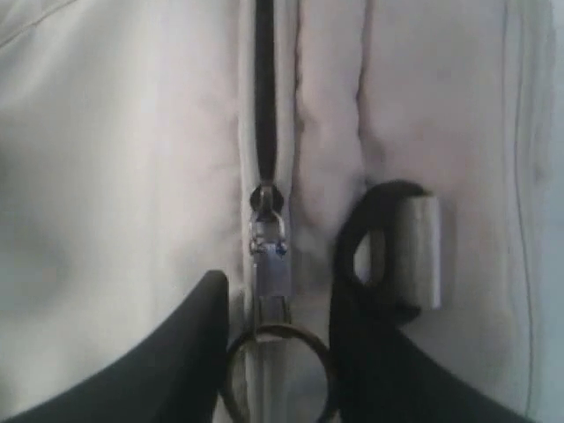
**Question:** Does pixel (x=380, y=358) appear deeper in the image than pixel (x=272, y=297)? Yes or no?
**Answer:** No.

**Question:** Estimate the real-world distance between pixel (x=380, y=358) and pixel (x=141, y=405). Roughly is fine.
**Answer:** 0.04 m.

**Question:** Work out how far pixel (x=141, y=405) is from the camera's viewpoint. Roughly is fine.
**Answer:** 0.06 m.

**Question:** How far do you reckon pixel (x=184, y=367) is from pixel (x=272, y=297)? Roughly is fine.
**Answer:** 0.04 m.

